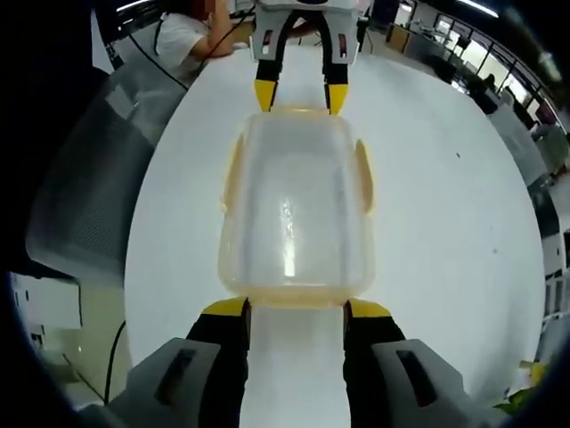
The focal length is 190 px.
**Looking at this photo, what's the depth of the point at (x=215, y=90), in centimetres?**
approximately 31.6 centimetres

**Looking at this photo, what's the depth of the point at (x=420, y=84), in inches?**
approximately 15.7 inches

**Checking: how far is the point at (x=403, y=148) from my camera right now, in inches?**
approximately 10.2 inches

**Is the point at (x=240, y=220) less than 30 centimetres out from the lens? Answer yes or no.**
yes

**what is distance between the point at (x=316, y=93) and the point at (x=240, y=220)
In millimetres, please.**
approximately 289 millimetres

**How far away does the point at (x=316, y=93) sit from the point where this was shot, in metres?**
approximately 0.306 metres

